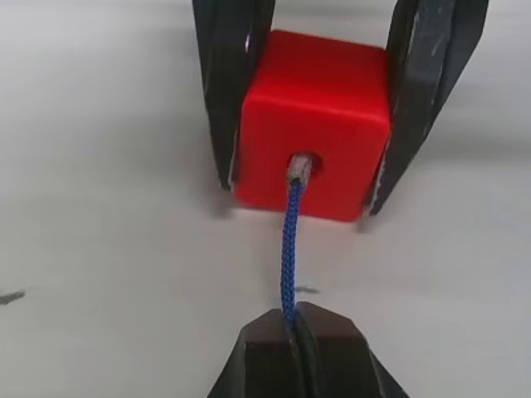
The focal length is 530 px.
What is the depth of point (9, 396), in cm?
9.8
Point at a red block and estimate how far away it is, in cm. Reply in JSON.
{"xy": [316, 97], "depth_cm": 10.4}
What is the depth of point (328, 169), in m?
0.112
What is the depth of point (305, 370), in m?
0.072
